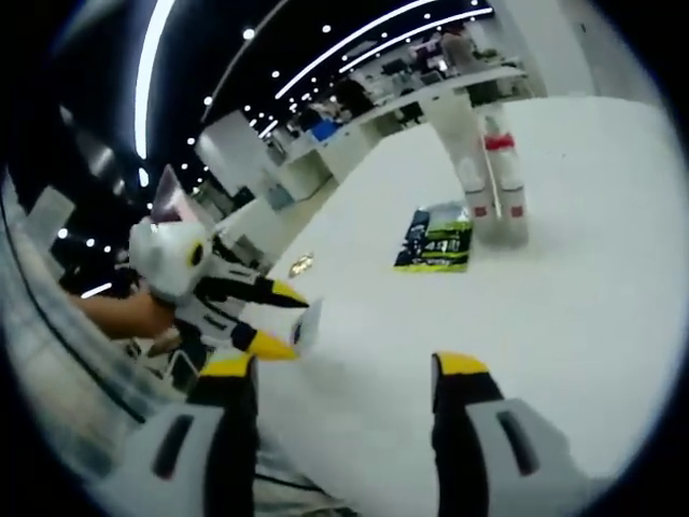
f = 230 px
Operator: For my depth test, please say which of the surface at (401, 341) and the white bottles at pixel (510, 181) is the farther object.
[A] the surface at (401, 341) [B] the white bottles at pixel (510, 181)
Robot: [A] the surface at (401, 341)
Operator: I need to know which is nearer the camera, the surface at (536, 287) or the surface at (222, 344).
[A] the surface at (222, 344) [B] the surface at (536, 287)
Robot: [A] the surface at (222, 344)
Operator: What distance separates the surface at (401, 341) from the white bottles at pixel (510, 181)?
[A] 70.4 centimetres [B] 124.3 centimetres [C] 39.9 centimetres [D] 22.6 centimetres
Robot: [D] 22.6 centimetres
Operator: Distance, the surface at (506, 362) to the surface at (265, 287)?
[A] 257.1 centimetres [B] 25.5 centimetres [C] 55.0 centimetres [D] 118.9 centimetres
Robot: [B] 25.5 centimetres
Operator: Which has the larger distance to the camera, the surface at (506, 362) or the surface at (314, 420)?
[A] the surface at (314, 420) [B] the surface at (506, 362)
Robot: [A] the surface at (314, 420)
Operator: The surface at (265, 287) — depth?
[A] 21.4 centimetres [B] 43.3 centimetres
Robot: [A] 21.4 centimetres
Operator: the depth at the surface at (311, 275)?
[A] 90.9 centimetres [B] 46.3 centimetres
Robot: [B] 46.3 centimetres
